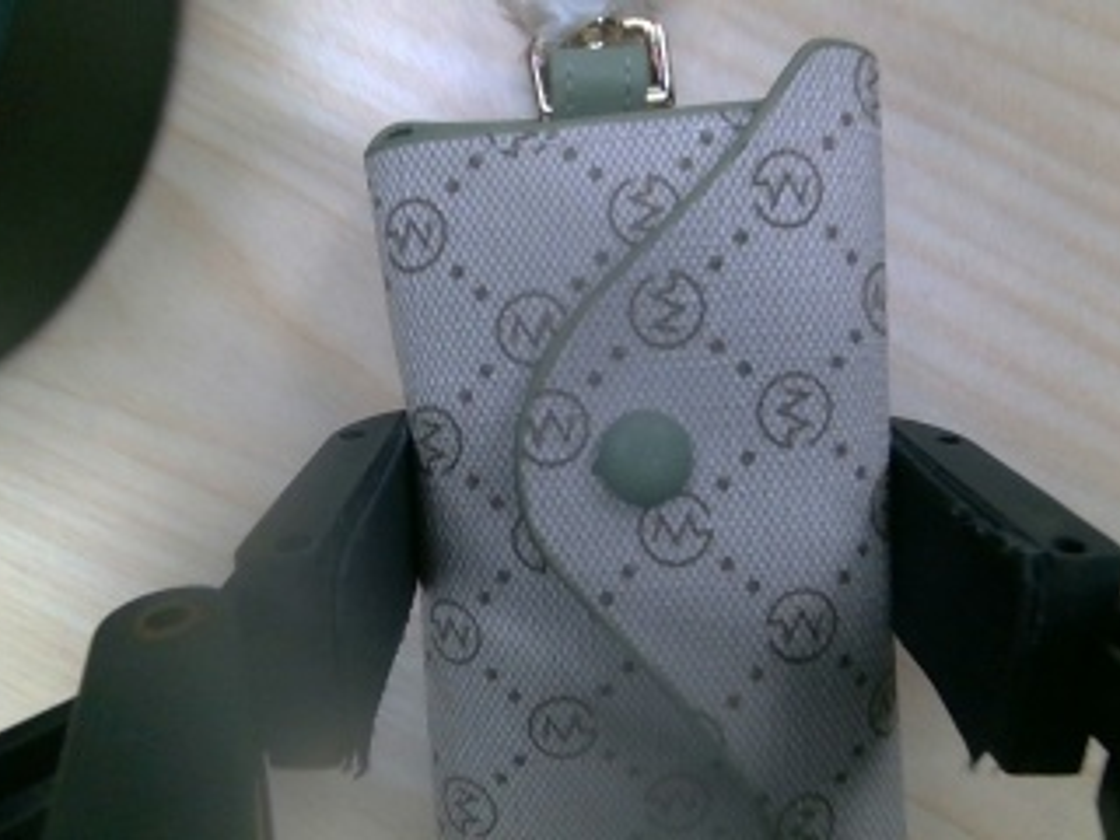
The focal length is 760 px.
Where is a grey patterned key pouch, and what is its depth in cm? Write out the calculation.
Position in the image: (635, 456)
Edge pixels: (421, 457), (887, 439)
Apparent size = sqrt((887 - 421)^2 + (457 - 439)^2) = 466 px
Real size ≈ 5.0 cm
Distance from the camera = focal length * real size / apparent size = 760 * 5.0 / 466 = 8.2 cm
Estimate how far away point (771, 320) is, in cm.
7.6
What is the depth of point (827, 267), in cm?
7.6
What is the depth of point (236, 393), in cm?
11.4
